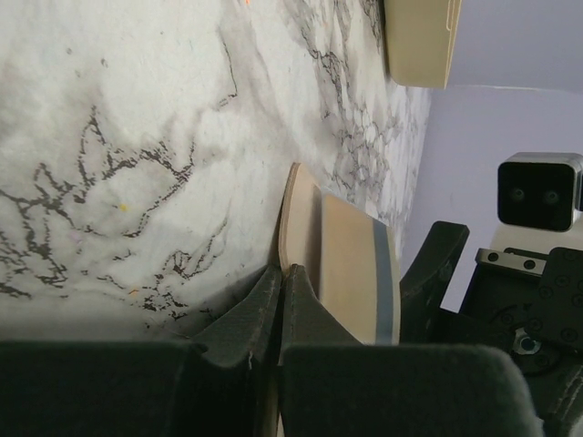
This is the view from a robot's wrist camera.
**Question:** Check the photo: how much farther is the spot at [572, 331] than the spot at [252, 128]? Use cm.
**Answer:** 6.2

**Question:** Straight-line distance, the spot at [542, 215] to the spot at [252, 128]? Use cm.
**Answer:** 19.4

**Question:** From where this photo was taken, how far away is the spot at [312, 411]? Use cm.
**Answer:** 3.0

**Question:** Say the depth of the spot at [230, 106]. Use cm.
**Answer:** 10.5

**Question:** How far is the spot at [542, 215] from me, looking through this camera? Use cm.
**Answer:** 22.6

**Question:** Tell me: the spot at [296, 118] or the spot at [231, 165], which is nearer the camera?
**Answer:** spot at [231, 165]

